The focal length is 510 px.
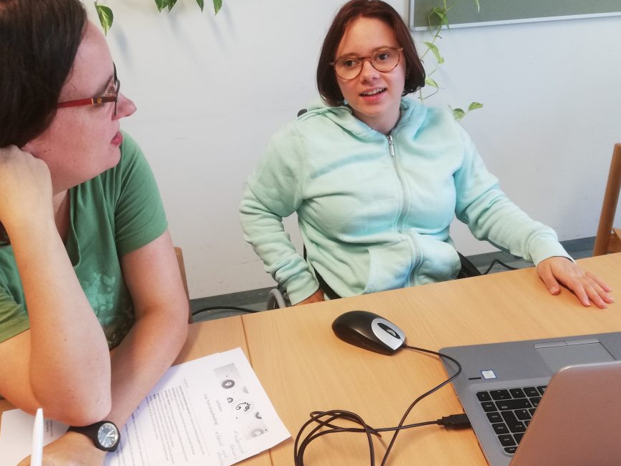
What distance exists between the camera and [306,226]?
4.74 ft

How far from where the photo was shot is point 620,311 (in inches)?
39.6

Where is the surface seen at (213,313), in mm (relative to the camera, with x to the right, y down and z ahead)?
(-444, 364, 2339)

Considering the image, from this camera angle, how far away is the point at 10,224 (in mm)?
712

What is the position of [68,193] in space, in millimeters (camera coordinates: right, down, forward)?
(-431, -70, 906)

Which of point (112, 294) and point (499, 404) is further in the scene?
point (112, 294)

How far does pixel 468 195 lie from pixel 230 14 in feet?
3.66

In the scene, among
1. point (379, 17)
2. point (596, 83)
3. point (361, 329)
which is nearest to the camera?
point (361, 329)

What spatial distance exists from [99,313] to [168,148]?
116cm

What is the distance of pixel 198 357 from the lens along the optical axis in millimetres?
935

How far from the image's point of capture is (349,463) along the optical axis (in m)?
0.72

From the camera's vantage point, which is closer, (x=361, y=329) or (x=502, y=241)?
(x=361, y=329)

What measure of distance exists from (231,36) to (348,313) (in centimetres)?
135

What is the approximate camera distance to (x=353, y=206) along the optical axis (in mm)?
1313

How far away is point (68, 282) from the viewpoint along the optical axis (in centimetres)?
73

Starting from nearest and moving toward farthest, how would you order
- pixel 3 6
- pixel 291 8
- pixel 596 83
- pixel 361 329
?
pixel 3 6, pixel 361 329, pixel 291 8, pixel 596 83

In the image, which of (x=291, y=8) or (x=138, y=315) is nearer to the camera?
(x=138, y=315)

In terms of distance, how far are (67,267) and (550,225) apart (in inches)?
97.2

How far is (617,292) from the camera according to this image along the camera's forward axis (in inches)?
42.1

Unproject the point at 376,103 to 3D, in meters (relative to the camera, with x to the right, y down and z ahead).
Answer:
(0.17, -0.33, 1.31)

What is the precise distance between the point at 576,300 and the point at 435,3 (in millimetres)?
1408

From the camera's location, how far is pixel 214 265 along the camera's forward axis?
91.1 inches

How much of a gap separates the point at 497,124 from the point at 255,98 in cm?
112
